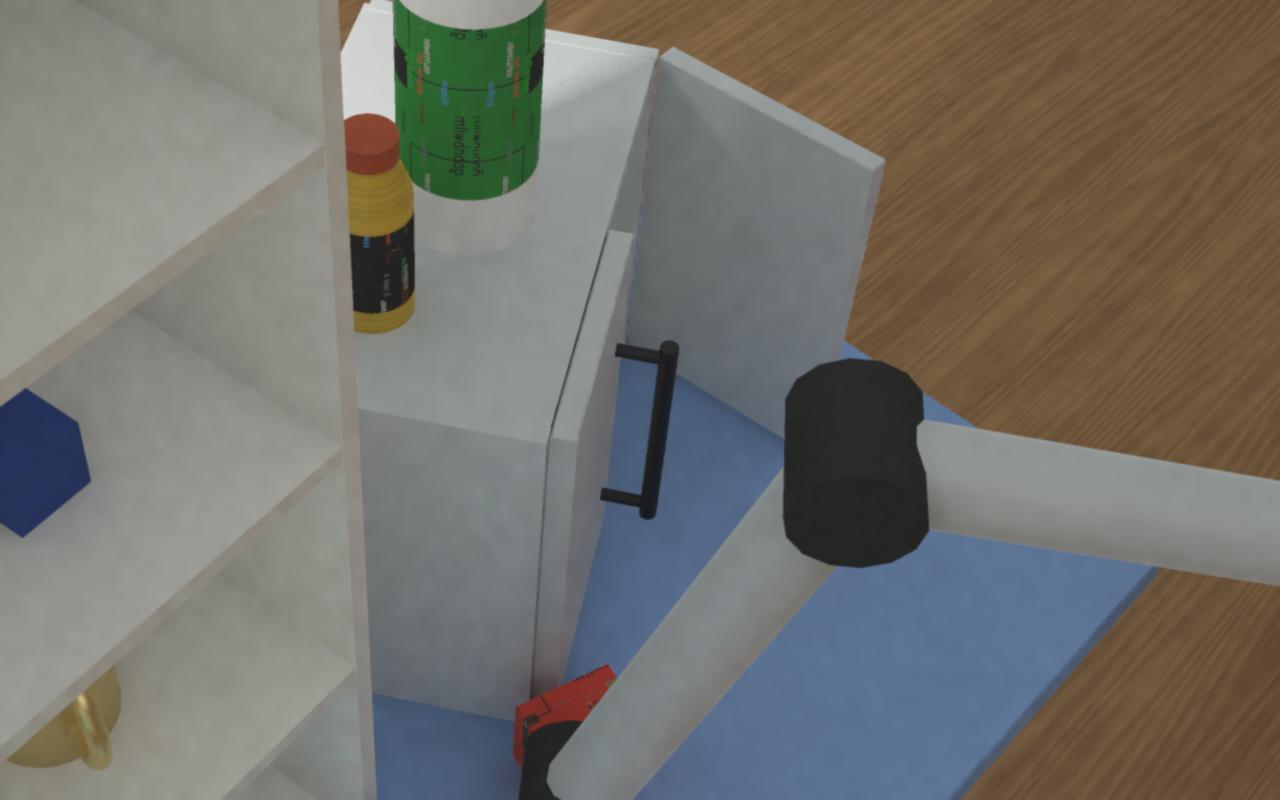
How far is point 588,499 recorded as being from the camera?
1.06 m

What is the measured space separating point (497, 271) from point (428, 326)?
5.5 cm

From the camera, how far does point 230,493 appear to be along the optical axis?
77.2cm

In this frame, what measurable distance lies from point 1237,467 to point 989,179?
0.61 meters

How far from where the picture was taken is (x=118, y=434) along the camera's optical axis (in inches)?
31.02

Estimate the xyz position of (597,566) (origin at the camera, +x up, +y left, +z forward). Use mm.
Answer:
(-106, 27, 1193)

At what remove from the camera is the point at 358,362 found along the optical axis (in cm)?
94.6

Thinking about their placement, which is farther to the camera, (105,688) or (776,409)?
(776,409)

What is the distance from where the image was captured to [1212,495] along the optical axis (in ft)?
2.50

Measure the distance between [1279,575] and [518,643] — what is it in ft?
1.44

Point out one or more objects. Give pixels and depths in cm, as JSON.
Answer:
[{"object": "bottle", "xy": [379, 225], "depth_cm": 90.4}]

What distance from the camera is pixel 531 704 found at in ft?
3.47

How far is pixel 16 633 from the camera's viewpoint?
0.72m

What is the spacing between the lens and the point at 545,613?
1035 mm

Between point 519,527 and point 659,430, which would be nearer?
point 519,527

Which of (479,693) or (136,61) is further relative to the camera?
(479,693)

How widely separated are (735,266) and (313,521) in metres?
0.43

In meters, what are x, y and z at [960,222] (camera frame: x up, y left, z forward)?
(0.263, -0.474, 2.764)
